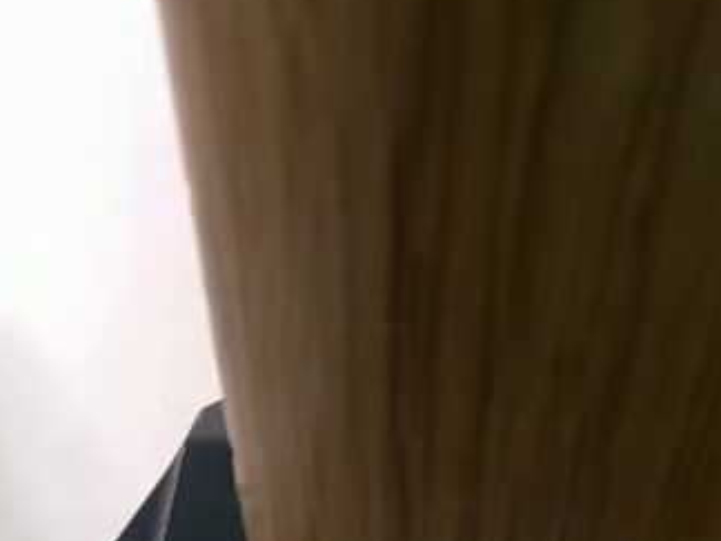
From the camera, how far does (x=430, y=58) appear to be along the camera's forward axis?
0.038m

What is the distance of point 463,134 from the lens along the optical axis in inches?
1.56

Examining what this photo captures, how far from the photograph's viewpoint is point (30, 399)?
0.634ft

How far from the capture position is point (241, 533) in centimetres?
6.4

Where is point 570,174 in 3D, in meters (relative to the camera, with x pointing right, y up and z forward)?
(0.009, 0.004, 0.040)

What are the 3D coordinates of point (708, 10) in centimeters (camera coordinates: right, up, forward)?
(1.4, 1.1, 3.8)

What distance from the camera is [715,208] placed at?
0.042 m

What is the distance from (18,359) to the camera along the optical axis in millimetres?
204

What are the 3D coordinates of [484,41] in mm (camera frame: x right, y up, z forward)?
(5, 10, 37)

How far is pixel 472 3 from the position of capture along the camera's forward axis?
3.7 centimetres

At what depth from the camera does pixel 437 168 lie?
4.0cm

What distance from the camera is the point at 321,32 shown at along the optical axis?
3.8cm
